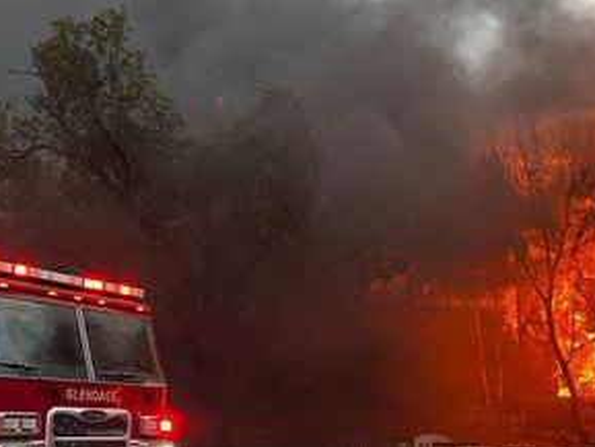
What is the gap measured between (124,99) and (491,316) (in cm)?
823

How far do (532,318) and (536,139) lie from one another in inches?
131

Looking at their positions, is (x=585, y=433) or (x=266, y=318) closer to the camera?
(x=585, y=433)

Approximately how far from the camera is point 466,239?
16766 millimetres

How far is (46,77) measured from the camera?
16.3 metres

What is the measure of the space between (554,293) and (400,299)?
480 cm

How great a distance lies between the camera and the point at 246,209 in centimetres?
1713

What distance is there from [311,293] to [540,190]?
5903 millimetres

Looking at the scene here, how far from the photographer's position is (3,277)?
561 centimetres

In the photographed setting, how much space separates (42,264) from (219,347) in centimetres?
406

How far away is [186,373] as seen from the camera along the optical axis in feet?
60.7

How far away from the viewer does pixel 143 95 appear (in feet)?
54.0

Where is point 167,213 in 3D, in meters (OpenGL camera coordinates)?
(-2.63, 0.21, -17.60)

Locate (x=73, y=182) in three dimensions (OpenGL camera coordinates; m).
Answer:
(-4.61, 0.85, -17.66)

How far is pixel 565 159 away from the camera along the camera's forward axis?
14.5 m

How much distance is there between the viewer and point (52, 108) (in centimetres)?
1664

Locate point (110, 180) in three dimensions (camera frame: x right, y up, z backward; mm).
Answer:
(-3754, 870, -17302)

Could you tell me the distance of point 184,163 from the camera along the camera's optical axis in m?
17.0

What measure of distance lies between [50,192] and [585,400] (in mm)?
10830

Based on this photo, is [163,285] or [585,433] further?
[163,285]

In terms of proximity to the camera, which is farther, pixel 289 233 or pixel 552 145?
pixel 289 233
